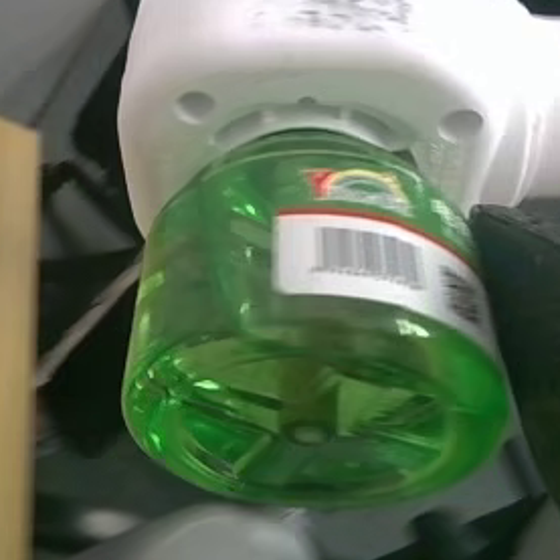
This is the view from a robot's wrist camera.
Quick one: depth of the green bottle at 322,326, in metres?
~0.081 m

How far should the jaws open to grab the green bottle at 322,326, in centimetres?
~4.0 cm

